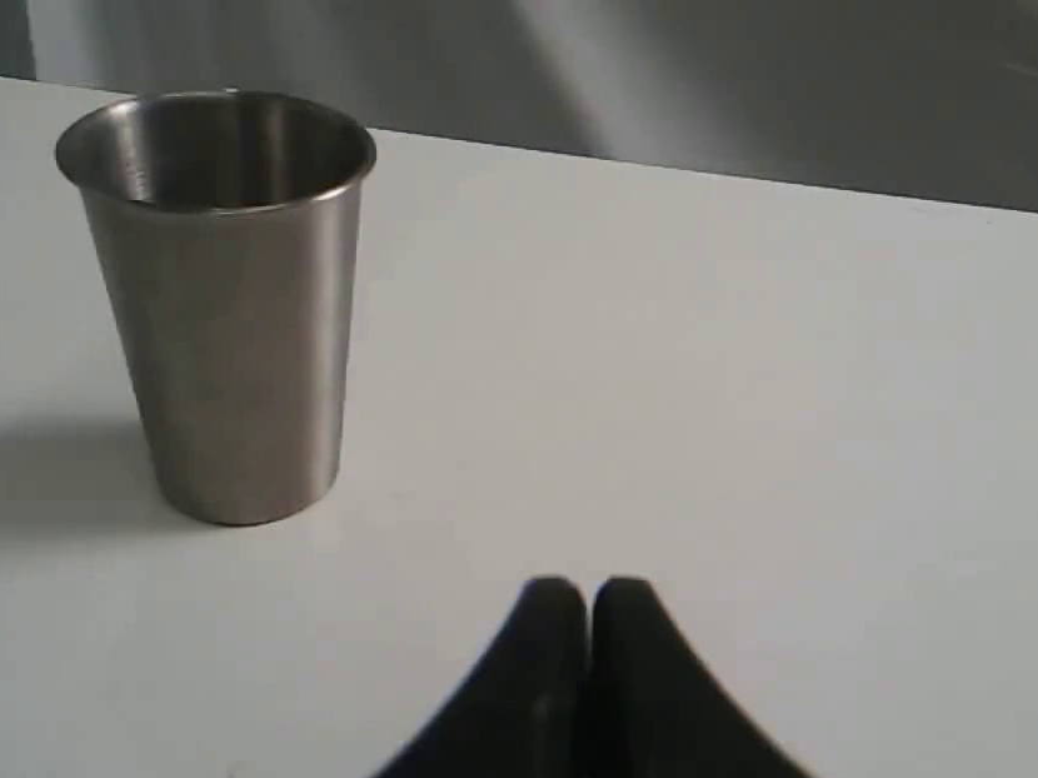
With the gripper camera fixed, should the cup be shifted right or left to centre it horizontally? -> right
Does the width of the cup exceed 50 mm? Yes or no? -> Yes
